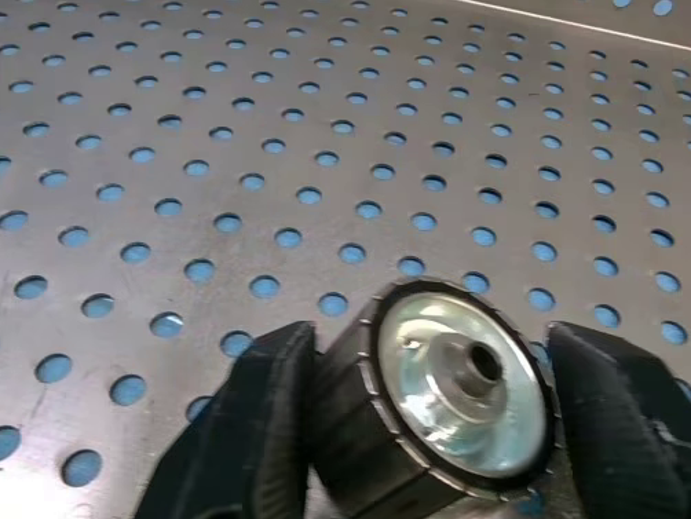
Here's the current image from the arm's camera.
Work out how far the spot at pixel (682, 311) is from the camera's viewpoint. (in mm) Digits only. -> 127
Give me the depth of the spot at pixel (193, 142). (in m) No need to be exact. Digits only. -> 0.16
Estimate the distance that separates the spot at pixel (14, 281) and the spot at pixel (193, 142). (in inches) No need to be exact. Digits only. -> 2
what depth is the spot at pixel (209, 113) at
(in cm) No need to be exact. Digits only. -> 16
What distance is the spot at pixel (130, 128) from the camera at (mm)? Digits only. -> 157
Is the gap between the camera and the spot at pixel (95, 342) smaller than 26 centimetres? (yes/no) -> yes
